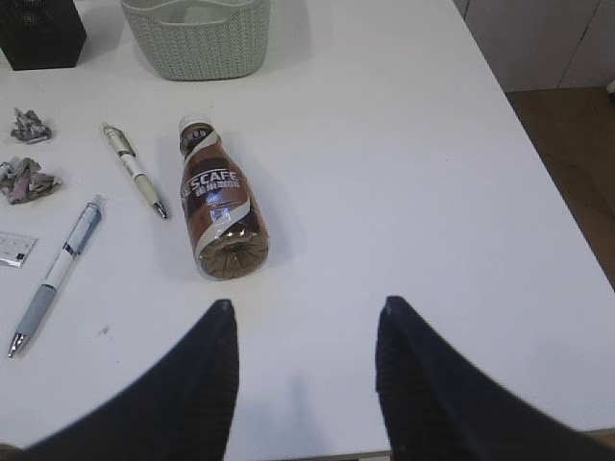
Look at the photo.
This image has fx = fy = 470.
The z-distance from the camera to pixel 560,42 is 56.9 inches.
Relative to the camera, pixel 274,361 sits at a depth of 13.3 inches.
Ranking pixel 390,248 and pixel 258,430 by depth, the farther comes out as pixel 390,248.
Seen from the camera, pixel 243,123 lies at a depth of 19.5 inches.
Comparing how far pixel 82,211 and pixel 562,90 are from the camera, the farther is pixel 562,90.
